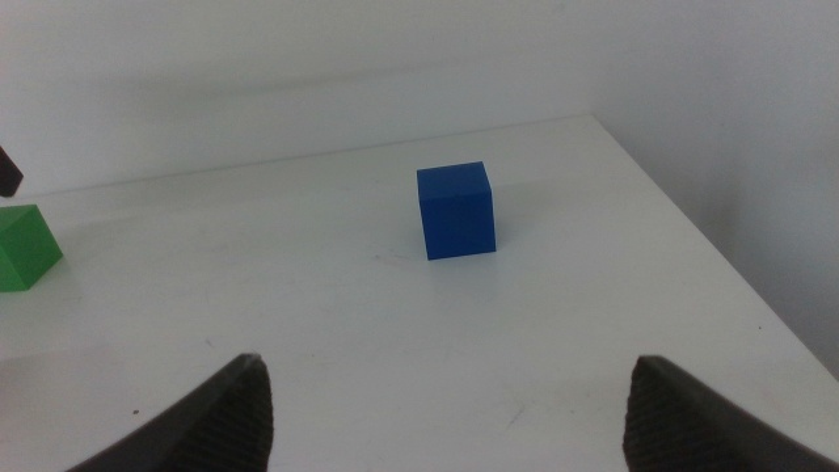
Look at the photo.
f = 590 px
Horizontally, the blue cube is offset from the gripper to the right.
Counting only the direction the gripper points, the blue cube is ahead of the jaw tips by 29.7 cm.
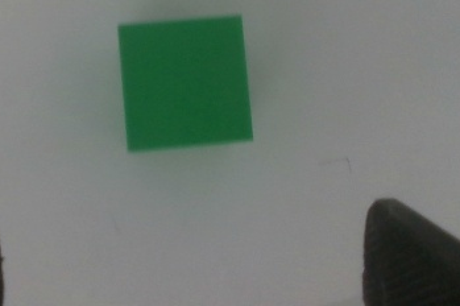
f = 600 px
Counting only the direction the gripper points, the green cube is ahead of the jaw tips by 11.2 cm.
